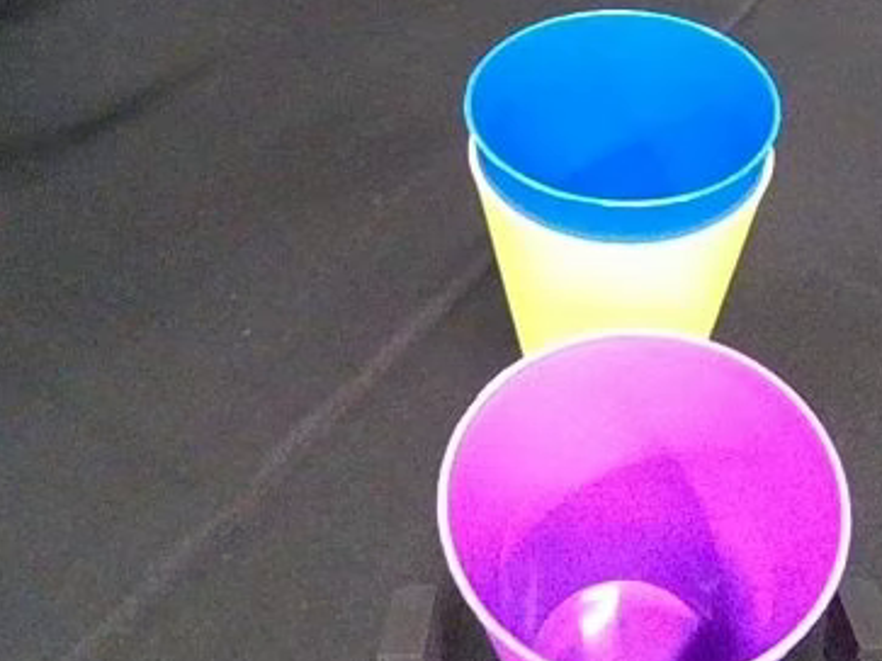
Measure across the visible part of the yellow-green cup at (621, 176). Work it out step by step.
Real span ≈ 5.8 cm
Edge pixels: (477, 190), (772, 162)
Span in the image = sqrt((772 - 477)^2 + (190 - 162)^2) = 296 px
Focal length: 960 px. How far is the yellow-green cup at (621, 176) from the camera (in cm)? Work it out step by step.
Depth = focal length * real span / span in the image = 960 * 5.8 / 296 = 18.8 cm
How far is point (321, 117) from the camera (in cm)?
33.9
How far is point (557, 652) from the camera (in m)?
0.211
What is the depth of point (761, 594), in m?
0.180
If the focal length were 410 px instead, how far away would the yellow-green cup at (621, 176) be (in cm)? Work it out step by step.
Depth = focal length * real span / span in the image = 410 * 5.8 / 296 = 8.0 cm
